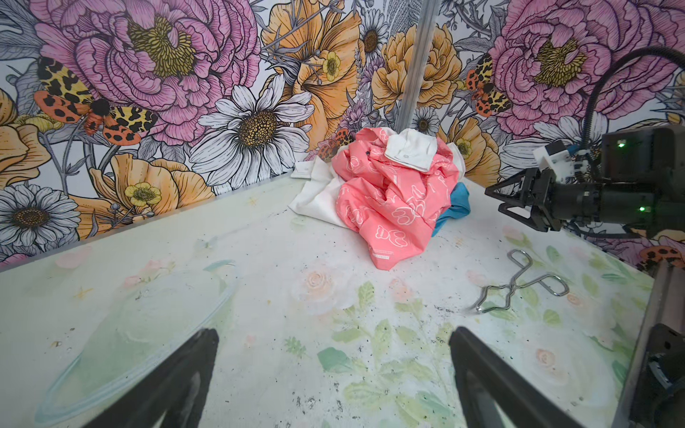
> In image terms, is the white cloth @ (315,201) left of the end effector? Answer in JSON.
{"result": true}
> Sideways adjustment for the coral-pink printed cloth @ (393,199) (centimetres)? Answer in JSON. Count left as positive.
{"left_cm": -11.4}
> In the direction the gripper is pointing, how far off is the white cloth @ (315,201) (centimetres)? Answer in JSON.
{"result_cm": 41.5}
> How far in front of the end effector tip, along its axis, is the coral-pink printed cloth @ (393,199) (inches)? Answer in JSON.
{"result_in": 13.3}
